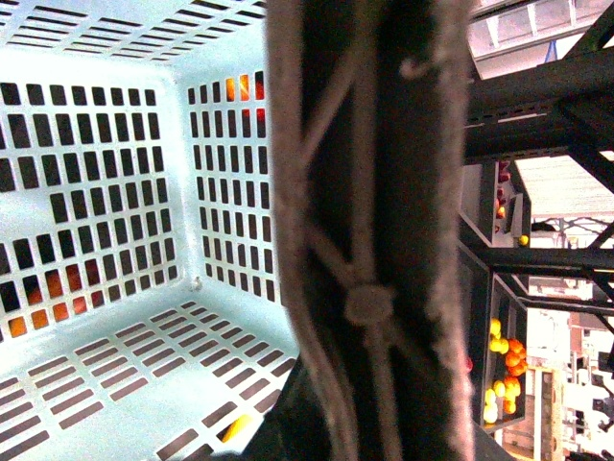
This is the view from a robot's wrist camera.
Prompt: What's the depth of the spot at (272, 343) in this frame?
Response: About 11.8 inches.

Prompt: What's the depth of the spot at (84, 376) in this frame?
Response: About 10.3 inches.

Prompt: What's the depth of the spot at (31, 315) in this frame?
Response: About 10.6 inches.

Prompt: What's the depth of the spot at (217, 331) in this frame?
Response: About 12.2 inches.

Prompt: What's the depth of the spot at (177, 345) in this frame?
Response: About 11.6 inches.

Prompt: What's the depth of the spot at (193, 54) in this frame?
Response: About 10.5 inches.

